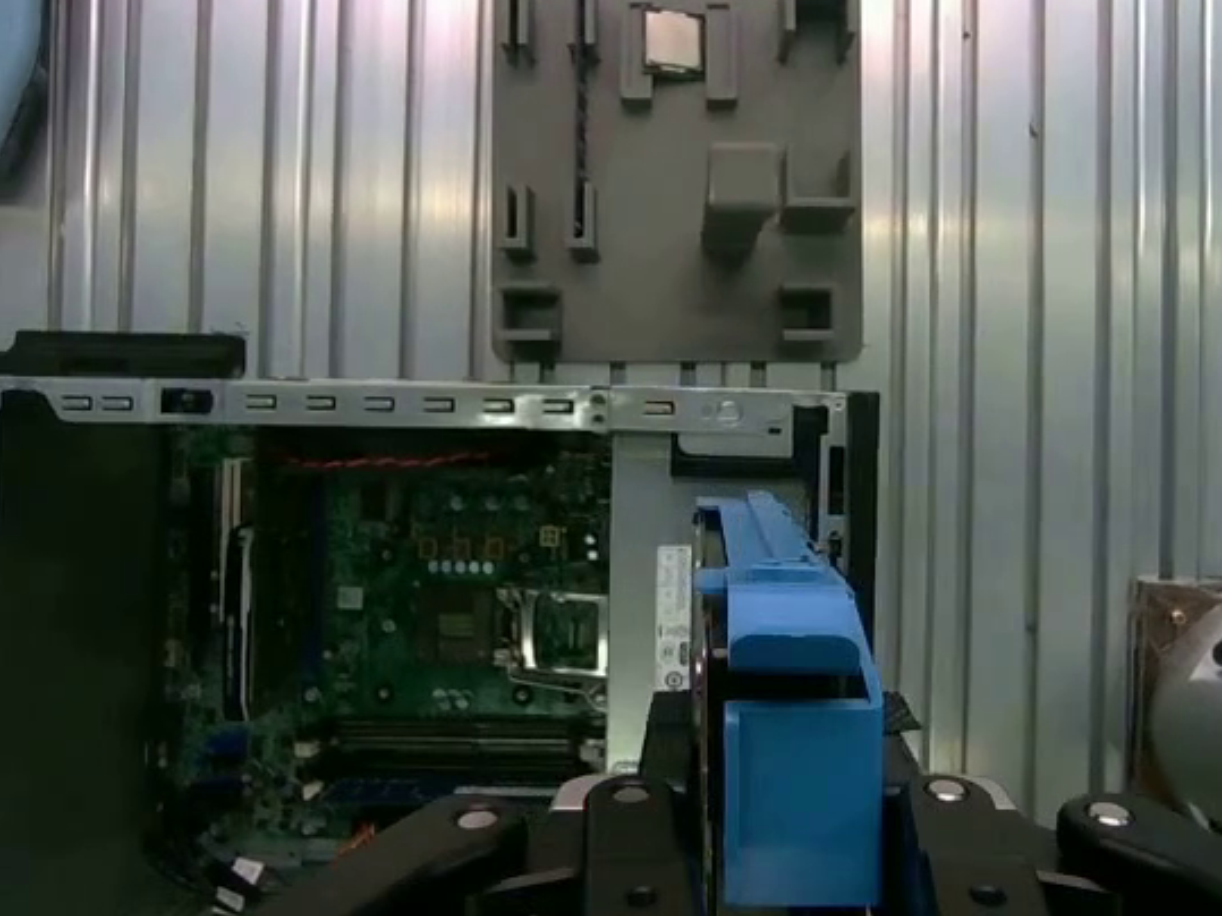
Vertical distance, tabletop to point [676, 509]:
15.8 centimeters
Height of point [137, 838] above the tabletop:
3.3 centimeters
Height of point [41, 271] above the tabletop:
0.0 centimeters
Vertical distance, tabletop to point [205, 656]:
2.0 centimeters
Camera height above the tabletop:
51.2 centimeters
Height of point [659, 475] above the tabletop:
15.9 centimeters
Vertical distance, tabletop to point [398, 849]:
41.0 centimeters
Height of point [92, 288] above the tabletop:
0.0 centimeters
